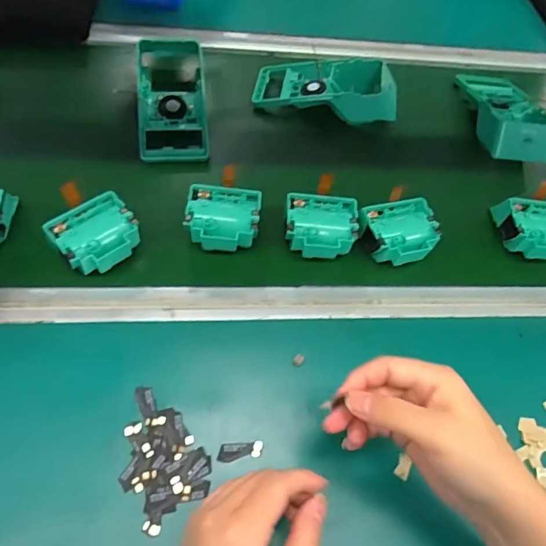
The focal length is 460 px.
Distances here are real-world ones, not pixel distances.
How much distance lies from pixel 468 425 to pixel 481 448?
15 millimetres

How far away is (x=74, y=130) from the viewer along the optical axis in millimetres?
579

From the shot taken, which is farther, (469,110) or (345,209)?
(469,110)

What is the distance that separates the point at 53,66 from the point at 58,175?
8.26 inches

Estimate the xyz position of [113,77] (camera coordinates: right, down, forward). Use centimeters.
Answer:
(-21.4, -26.4, 62.5)

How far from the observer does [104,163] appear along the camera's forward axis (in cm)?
55.1

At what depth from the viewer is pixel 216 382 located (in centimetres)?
41.0

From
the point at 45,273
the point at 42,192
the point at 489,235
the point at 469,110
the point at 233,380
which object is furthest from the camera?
the point at 469,110

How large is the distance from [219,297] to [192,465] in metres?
0.157

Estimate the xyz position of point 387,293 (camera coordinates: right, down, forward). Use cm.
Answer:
(12.0, 2.2, 48.7)

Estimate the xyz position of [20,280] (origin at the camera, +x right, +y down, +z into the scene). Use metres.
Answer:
(-0.247, 0.008, 0.454)

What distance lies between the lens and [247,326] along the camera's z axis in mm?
444

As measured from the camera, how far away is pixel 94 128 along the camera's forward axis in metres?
0.582

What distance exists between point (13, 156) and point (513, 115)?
0.651 meters

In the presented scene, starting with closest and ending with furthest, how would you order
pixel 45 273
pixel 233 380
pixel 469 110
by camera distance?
1. pixel 233 380
2. pixel 45 273
3. pixel 469 110

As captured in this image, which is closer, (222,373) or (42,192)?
(222,373)

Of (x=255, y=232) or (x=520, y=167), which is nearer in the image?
(x=255, y=232)

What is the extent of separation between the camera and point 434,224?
0.493 m

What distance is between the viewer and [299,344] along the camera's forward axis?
43.7 cm

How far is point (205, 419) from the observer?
1.282 ft

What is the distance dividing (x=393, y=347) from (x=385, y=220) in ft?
0.435

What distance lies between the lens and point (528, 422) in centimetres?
42.9

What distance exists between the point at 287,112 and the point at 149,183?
0.220 m
